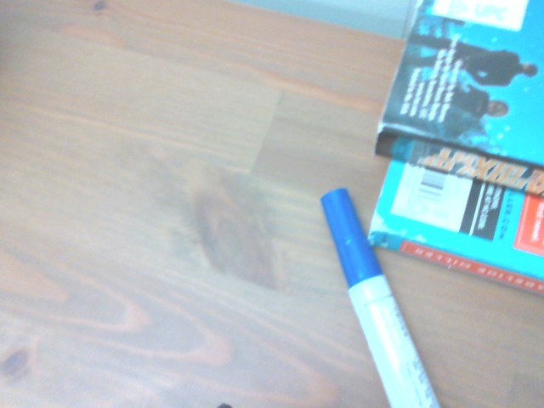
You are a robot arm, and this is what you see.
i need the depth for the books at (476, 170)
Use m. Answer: 0.214 m
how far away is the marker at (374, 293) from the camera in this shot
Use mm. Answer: 219 mm
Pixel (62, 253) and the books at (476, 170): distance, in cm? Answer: 19.1 cm
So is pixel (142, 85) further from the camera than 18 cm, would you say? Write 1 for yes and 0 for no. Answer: 1
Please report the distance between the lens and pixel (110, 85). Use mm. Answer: 274 mm
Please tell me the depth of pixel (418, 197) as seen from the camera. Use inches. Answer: 8.7 in
